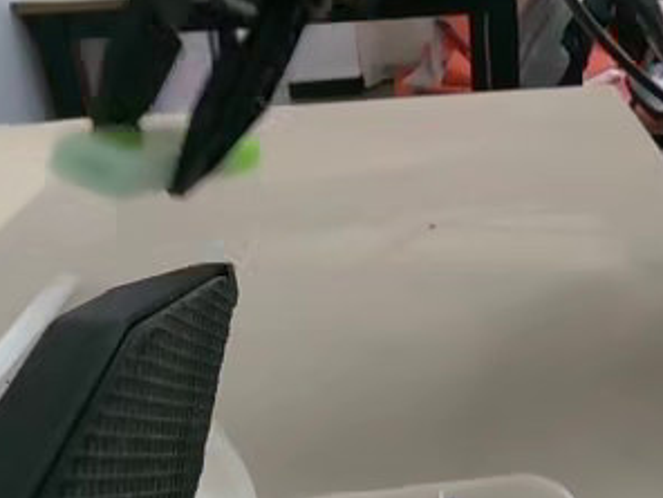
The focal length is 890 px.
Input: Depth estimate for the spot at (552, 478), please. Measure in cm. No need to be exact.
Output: 27 centimetres
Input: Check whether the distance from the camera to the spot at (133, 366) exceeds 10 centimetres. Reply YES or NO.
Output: NO
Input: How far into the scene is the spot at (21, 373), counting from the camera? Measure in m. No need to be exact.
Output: 0.07 metres
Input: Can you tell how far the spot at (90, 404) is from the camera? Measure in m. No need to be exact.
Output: 0.07 metres
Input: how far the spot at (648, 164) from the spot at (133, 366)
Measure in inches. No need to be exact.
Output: 20 inches
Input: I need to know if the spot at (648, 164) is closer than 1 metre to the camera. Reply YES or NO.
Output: YES
